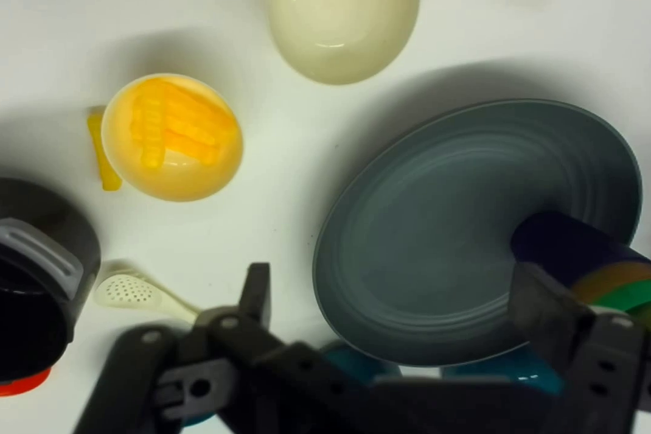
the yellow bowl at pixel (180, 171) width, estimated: 8 cm.
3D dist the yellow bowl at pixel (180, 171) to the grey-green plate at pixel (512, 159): 24 cm.
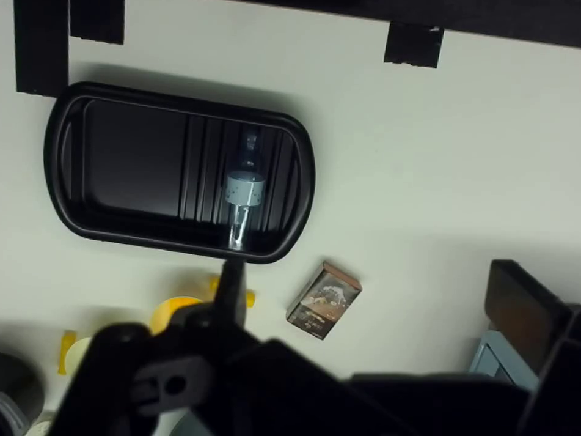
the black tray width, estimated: 15 cm.
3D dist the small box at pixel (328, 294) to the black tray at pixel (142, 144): 24 cm.
